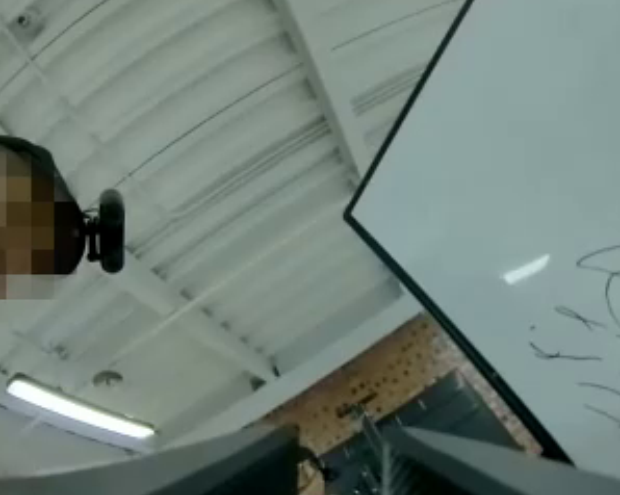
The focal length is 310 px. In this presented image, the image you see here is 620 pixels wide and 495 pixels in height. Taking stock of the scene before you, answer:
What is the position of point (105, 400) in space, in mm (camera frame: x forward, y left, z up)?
(2437, 1901, -1361)

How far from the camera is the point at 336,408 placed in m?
2.424

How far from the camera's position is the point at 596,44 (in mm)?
302

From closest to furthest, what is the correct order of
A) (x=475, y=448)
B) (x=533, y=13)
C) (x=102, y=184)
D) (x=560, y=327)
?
(x=475, y=448) → (x=560, y=327) → (x=533, y=13) → (x=102, y=184)

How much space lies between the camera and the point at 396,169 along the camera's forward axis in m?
0.601

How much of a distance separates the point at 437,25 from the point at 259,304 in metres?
2.431

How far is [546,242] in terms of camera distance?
344 millimetres

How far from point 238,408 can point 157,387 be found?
80.6cm

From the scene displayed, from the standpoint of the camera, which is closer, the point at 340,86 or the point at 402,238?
the point at 402,238

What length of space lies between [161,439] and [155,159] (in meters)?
2.996

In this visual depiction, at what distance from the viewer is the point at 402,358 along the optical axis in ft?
8.056

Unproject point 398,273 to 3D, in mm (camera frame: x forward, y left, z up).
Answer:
(545, -158, -46)

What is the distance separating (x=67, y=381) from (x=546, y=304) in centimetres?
306.9

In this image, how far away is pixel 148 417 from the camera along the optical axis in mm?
2838

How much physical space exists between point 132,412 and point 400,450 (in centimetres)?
353.7

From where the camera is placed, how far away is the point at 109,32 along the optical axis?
1.199 metres

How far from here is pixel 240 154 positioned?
70.50 inches

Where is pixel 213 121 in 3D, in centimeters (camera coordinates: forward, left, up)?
(163.0, 52.7, 68.2)

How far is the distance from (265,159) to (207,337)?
1.364 m

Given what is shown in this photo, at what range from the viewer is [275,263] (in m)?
2.364

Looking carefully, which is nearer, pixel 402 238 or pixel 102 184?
pixel 402 238

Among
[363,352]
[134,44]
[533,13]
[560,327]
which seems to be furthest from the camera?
[363,352]

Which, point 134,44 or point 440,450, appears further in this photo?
point 134,44
